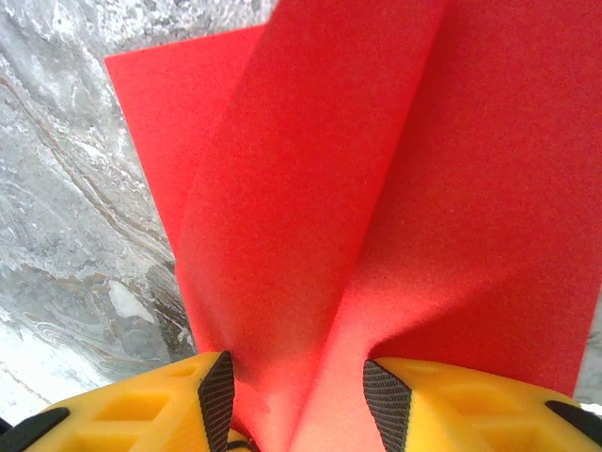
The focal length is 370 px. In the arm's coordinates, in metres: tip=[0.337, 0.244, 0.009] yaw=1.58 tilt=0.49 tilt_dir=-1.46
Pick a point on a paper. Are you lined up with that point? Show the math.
Paper: at (395, 187)
Where the gripper would land: (308, 362)
Error right in the image ≈ 0.016 m
Error up in the image ≈ 0.051 m
Image right, in the arm's axes = (cos(yaw), sin(yaw)) = (cos(1.58), sin(1.58)) = (-0.009, 1.000)
Image up, in the arm's axes = (-sin(yaw), cos(yaw)) = (-1.000, -0.009)
Move = error right × image right + error up × image up = 0.016 × (-0.009, 1.000) + 0.051 × (-1.000, -0.009) = (-0.051, 0.016) m
Goal = tip + move = (0.337, 0.244) + (-0.051, 0.016) = (0.286, 0.260) m
Length of the move = √((-0.051)² + 0.016²) = 0.053 m
Lined up (within 0.02 m)? 0.053 ≥ 0.02, so no
